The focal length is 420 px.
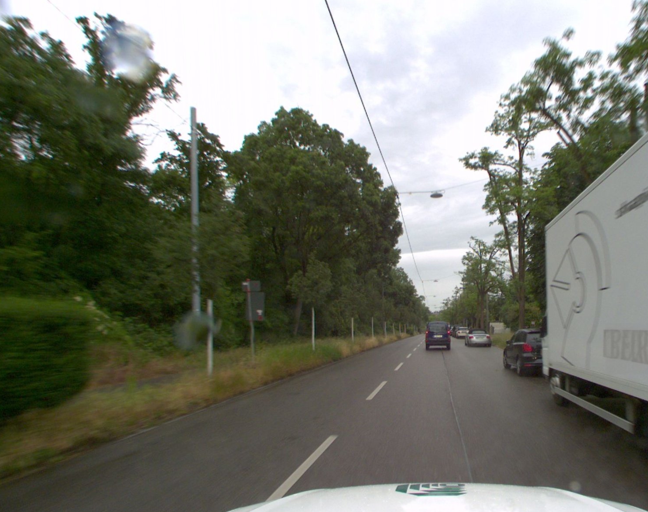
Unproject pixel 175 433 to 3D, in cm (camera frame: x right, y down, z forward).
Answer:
(-228, 281, 712)

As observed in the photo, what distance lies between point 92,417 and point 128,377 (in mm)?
1959

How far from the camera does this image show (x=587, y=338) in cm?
489

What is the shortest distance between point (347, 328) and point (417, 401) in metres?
42.0

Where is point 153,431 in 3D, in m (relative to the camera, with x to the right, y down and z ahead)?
(-2.85, 3.03, 7.83)

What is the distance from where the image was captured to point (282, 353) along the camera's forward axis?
14.8 m

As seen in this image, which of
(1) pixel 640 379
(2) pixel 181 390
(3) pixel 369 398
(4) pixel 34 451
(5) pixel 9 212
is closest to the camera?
(1) pixel 640 379

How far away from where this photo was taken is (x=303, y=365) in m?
15.7

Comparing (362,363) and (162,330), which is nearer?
(362,363)

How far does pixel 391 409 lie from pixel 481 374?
5.68 metres

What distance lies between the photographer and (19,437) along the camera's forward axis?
19.2ft

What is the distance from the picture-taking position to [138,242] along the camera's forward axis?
24307 mm

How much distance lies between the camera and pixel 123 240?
2141 centimetres

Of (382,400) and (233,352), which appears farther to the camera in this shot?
(233,352)

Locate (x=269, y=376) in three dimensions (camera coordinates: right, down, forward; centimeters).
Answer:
(-150, 352, 1287)

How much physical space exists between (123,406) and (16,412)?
2409 mm

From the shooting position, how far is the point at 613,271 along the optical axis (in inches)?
166

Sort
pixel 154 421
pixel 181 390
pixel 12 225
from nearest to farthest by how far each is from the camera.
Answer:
pixel 154 421 → pixel 181 390 → pixel 12 225

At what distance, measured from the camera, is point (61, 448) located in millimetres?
6157

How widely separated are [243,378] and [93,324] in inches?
201

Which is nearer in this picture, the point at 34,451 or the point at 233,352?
the point at 34,451

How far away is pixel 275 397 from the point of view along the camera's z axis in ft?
32.9

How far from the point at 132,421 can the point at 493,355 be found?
16.7 m
